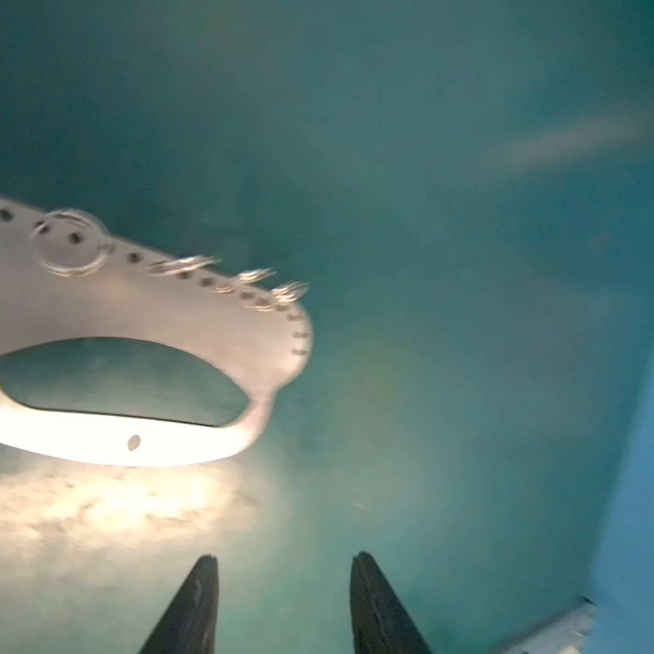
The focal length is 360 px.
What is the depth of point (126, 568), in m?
0.164
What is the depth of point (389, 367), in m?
0.227
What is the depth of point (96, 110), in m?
0.124
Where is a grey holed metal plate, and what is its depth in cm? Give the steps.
Pixel: (23, 276)
Opposite edges: (59, 456), (128, 241)
Apparent size = sqrt((128 - 59)^2 + (456 - 241)^2) = 226 px
Actual size ≈ 8.1 cm
Distance from the camera = focal length * actual size / apparent size = 360 * 8.1 / 226 = 12.9 cm
